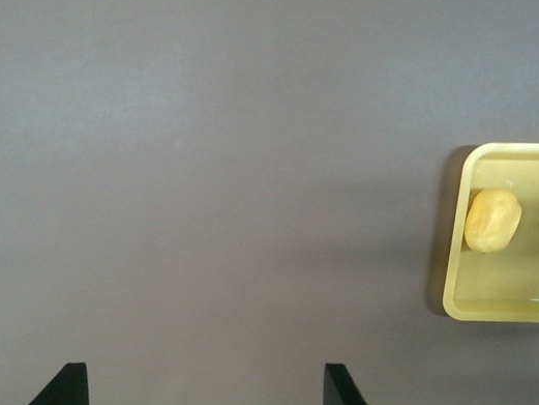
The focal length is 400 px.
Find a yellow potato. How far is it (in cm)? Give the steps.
Pixel: (493, 215)
Edges: (482, 252), (503, 189)
Size in pixels = √((503 - 482)² + (252 - 189)²) = 66 px
Physical size ≈ 8.9 cm
Depth = focal length × physical size / size in pixels = 400 × 8.9 / 66 = 53.9 cm
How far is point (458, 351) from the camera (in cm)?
62.6
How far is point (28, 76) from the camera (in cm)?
55.6
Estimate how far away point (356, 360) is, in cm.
63.9
